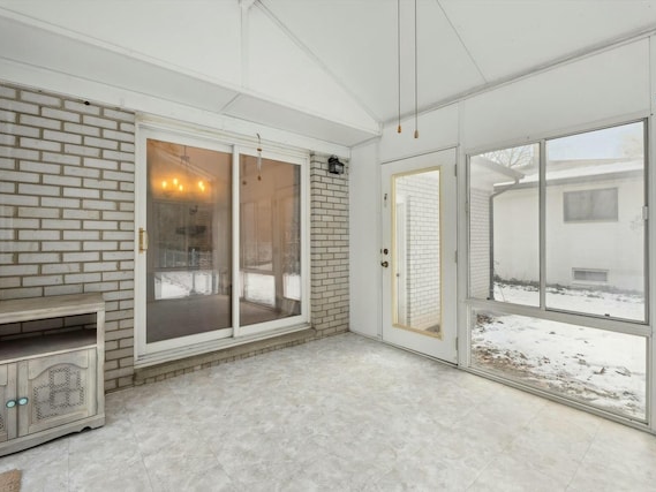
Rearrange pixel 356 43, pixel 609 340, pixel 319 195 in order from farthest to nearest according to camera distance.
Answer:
pixel 319 195, pixel 356 43, pixel 609 340

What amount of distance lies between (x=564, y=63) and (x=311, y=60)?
7.49 ft

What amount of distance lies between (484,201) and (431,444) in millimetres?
2224

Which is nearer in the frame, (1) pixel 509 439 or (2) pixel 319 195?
(1) pixel 509 439

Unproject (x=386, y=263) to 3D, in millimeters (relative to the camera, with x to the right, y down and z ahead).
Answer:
(747, 219, 4115)

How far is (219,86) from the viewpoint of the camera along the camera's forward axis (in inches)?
111

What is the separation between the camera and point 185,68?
8.61 feet

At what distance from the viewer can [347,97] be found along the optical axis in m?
3.75

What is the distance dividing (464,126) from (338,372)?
9.18 feet

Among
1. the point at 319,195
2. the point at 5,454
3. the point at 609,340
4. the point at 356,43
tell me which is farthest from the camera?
the point at 319,195

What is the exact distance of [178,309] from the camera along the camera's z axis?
338 centimetres

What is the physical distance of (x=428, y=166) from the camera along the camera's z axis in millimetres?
3608

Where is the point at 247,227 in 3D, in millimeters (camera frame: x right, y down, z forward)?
(-956, -219, 3812)

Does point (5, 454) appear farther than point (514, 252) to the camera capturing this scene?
No

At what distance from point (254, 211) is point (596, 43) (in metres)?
3.43

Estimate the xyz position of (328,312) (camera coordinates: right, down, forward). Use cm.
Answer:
(0, 91, 441)

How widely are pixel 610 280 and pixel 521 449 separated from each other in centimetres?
146

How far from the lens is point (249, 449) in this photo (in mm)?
2067

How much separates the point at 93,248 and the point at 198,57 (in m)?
1.84

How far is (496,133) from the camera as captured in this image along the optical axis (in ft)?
10.0

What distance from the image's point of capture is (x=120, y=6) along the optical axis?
237cm

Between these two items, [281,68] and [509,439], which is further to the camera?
[281,68]

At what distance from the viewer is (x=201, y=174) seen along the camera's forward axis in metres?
3.49
